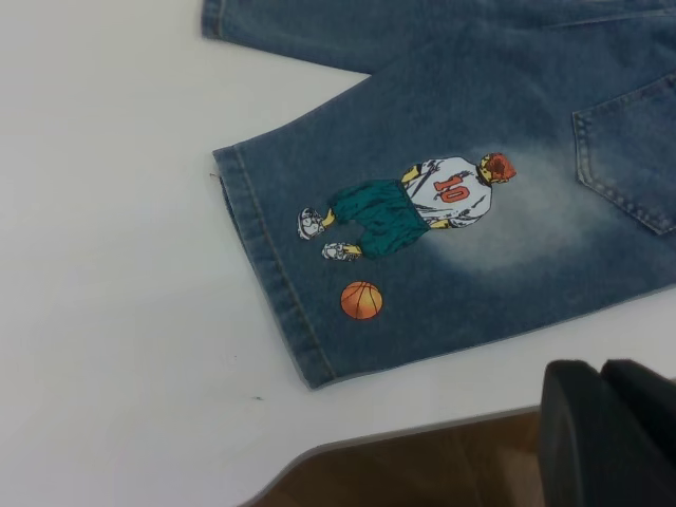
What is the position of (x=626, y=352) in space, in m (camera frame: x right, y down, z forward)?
(0.179, 0.059, 0.415)

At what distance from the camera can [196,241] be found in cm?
42.2

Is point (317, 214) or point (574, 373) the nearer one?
point (574, 373)

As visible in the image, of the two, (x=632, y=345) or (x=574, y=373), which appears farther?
(x=632, y=345)

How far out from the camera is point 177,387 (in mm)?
387

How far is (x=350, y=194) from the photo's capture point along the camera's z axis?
427 mm

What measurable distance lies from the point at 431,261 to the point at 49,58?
12.10 inches

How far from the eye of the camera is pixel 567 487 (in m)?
0.09

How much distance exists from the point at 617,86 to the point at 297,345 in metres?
0.30

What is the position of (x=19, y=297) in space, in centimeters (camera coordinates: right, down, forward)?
(-20.2, 2.3, 40.5)

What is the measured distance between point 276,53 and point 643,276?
0.30 m

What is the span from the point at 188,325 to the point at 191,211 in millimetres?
78

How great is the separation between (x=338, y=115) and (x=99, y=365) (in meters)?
0.23

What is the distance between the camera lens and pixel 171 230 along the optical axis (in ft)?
1.39

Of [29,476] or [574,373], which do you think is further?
[29,476]

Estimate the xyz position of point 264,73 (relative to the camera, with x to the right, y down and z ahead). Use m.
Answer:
(-0.059, -0.136, 0.474)

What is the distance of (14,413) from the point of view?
1.242 feet

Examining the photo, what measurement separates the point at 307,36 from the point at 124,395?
0.938 ft

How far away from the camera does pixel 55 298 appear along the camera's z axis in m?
0.41

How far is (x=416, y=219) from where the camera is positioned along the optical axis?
42.7 cm

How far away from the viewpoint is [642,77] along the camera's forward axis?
1.554 ft
